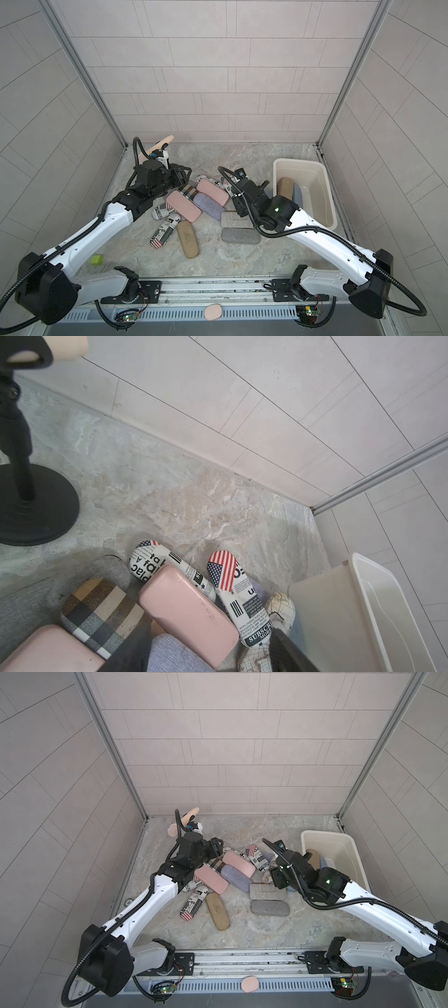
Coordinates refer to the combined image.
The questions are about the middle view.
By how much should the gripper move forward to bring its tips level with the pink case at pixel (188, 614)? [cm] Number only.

13.1

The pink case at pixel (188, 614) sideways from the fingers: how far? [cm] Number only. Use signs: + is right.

-3.4

